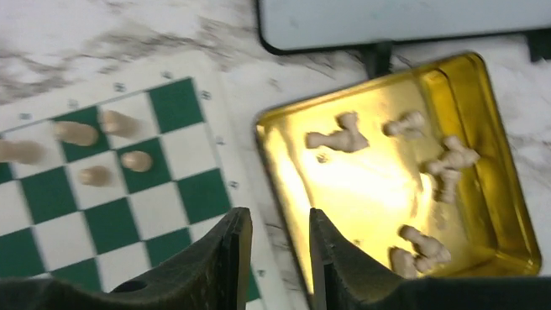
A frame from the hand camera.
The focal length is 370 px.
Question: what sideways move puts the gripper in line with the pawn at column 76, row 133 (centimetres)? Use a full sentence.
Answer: The left/right displacement of the pawn at column 76, row 133 relative to the tool tip is 14.4 centimetres to the left.

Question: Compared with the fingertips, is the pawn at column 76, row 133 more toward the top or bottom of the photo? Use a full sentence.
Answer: The pawn at column 76, row 133 is closer to the top edge than the fingertips.

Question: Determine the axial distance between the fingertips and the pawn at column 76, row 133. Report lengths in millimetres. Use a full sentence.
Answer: Ignoring sideways offset, the pawn at column 76, row 133 is ahead of the fingertips along the gripper's pointing direction by 100 millimetres.

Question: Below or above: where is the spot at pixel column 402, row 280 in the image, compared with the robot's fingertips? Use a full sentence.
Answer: In the image, the spot at pixel column 402, row 280 is below the robot's fingertips.

